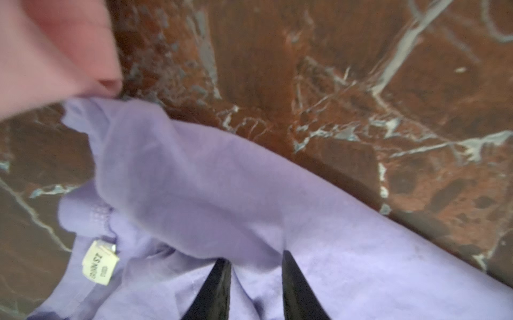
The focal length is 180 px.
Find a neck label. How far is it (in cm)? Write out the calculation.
Position in the image: (100, 262)
Edge pixels: (85, 255), (114, 268)
Apparent size = √((114 - 85)² + (268 - 255)²) = 32 px
True size ≈ 1.7 cm
Depth = focal length × true size / apparent size = 180 × 1.7 / 32 = 9.6 cm
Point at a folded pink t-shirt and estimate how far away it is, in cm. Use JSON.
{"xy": [50, 47], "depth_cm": 4.9}
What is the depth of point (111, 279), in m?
0.114
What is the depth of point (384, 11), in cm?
6.7
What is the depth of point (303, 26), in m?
0.070
